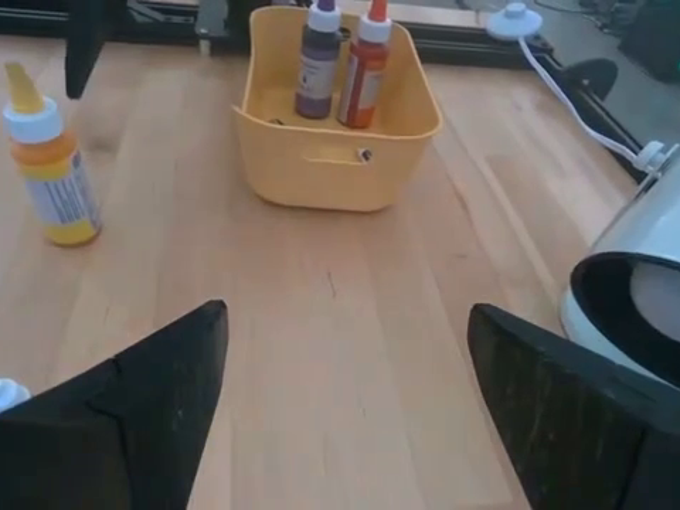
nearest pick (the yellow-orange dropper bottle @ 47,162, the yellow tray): the yellow-orange dropper bottle
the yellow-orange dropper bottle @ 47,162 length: 11 cm
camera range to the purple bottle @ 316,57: 38 cm
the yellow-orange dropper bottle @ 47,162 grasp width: 3 cm
